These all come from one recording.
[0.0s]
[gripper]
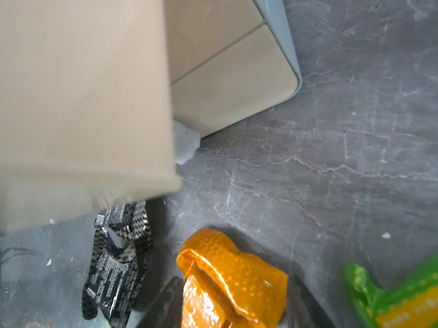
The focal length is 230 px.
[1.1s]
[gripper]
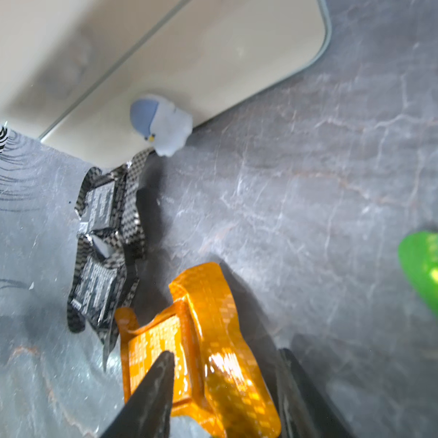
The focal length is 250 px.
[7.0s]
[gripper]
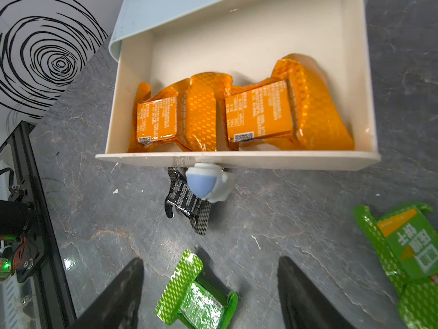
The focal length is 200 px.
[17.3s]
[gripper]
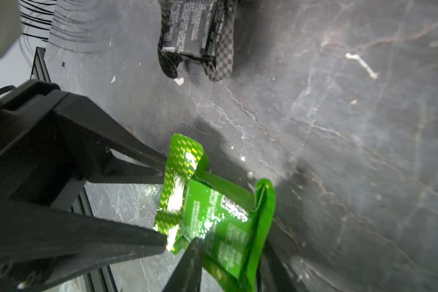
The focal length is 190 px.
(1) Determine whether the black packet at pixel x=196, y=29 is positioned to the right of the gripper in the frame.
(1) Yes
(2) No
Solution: (2) No
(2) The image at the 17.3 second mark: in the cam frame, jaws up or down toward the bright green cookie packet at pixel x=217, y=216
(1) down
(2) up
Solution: (2) up
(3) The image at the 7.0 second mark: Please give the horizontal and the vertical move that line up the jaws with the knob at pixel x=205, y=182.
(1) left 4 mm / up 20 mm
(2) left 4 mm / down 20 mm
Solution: (1) left 4 mm / up 20 mm
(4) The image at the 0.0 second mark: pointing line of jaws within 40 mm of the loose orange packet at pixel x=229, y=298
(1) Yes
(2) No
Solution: (1) Yes
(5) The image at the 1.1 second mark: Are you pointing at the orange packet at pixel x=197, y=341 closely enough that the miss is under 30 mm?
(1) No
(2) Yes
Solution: (2) Yes
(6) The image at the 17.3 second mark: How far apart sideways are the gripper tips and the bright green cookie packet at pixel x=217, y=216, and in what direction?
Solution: Left 6 mm.
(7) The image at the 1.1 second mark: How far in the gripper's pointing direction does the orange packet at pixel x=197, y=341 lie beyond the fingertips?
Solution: 10 mm.
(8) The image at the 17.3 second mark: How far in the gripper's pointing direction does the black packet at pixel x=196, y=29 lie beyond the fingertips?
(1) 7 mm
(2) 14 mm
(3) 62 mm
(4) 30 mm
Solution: (3) 62 mm
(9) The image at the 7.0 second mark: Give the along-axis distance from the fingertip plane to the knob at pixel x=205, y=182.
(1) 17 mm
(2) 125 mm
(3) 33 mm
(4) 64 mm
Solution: (3) 33 mm
